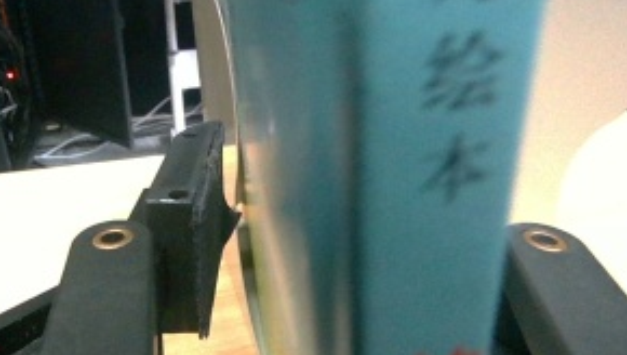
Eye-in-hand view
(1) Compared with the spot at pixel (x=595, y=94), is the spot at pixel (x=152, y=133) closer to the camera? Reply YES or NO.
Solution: NO
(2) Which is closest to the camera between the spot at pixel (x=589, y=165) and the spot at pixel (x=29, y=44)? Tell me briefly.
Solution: The spot at pixel (x=589, y=165).
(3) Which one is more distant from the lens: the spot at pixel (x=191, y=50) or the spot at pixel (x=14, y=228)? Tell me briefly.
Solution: I think the spot at pixel (x=191, y=50).
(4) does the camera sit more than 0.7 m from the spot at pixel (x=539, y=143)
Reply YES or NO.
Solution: NO
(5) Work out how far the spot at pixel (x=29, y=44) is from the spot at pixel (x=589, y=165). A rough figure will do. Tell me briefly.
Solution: About 1.85 m, straight-line.
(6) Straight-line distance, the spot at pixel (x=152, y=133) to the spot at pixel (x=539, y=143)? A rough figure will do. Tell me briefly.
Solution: Approximately 1.86 m.
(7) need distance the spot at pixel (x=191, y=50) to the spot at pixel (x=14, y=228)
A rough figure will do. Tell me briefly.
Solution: Best guess: 1.50 m.
